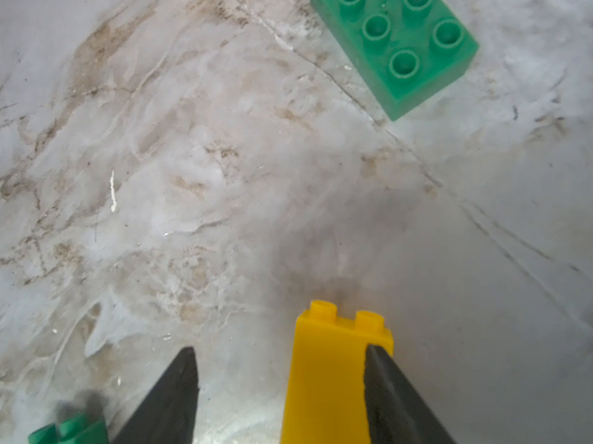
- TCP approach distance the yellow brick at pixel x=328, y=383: 0.5cm.
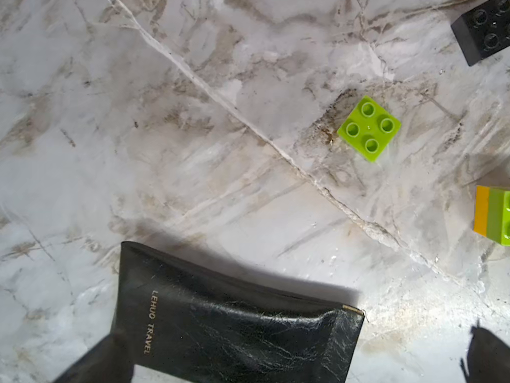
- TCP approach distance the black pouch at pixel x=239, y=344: 9.3cm.
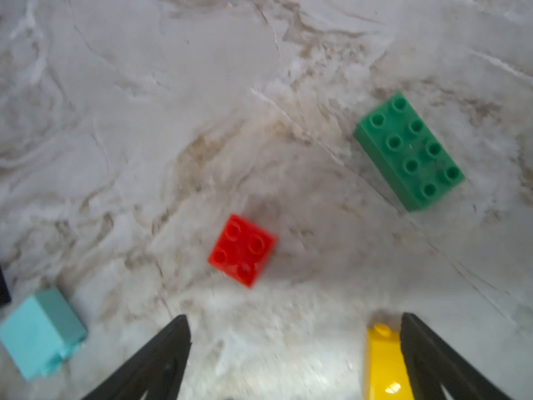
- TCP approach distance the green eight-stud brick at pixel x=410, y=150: 7.1cm.
